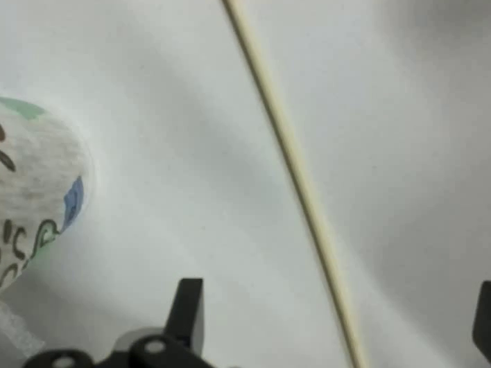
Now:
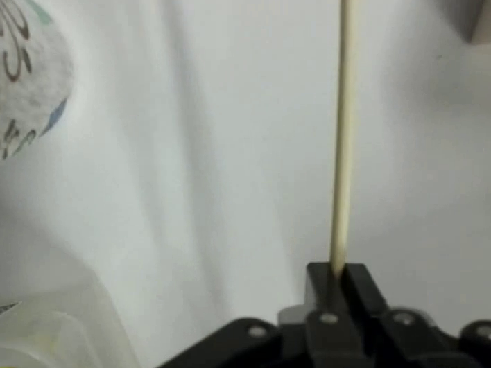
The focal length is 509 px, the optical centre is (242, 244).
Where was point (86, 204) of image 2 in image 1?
[140, 266]
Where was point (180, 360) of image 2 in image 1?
on the gripper
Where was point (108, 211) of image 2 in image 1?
[162, 266]
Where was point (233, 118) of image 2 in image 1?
[245, 133]
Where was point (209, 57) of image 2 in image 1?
[199, 83]
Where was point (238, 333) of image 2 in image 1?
on the gripper
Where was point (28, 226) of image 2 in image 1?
[98, 305]
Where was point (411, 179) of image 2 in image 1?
[462, 122]
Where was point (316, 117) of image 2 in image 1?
[329, 98]
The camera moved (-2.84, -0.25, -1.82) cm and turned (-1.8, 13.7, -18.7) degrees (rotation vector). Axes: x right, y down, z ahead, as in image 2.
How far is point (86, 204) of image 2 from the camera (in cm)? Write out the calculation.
In image 1: (140, 266)
Lens distortion: small
With the camera's turn undone = (140, 266) rotated by (1.8, -13.7, 18.7) degrees = (7, 194)
Parallax in x = 7 − 86 = -79 px
Pixels from centre = 7 − 242 = -235 px
Depth = (focal length × move right − pixels from centre × move ahead) / parallax = (509 × (-2.84) − (-235) × (-1.82)) / (-79) = (-1445.56 − 427.7) / (-79) = -1873.26 / (-79) = 23.7 cm
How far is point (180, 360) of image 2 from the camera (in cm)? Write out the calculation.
In image 1: it moves with the camera, so can't triangulate
Estimated depth ≈ 10.9 cm
